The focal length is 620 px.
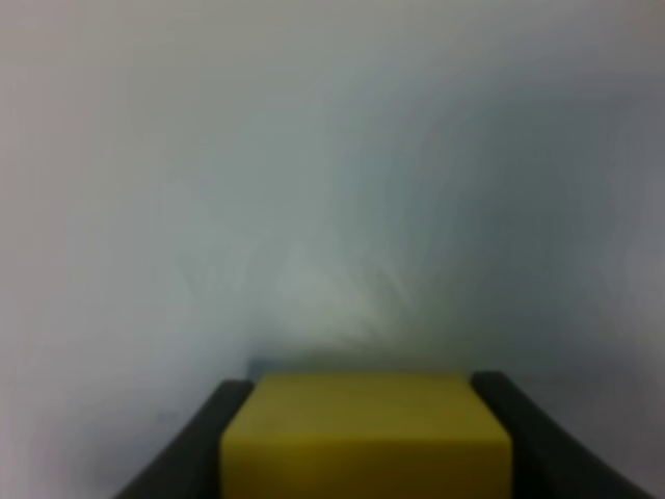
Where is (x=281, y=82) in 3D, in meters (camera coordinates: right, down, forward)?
(-0.010, -0.036, 0.132)

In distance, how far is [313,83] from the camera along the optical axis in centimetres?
13.1

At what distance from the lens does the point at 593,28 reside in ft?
0.413

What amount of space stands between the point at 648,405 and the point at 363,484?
0.047m

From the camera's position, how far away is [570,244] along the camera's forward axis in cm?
12.7

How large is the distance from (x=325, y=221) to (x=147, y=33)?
5.7cm

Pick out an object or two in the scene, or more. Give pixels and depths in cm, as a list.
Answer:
- yellow cube [367,436]: 10.0 cm

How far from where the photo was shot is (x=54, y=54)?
0.141 metres

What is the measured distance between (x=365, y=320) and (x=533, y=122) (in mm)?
53

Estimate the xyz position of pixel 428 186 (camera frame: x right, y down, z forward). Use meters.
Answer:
(0.020, -0.014, 0.130)

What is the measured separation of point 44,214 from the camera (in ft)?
0.464

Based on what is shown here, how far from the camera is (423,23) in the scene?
0.129 m

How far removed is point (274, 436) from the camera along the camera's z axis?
0.100m

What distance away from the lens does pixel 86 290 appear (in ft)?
0.462

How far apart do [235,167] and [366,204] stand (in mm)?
29
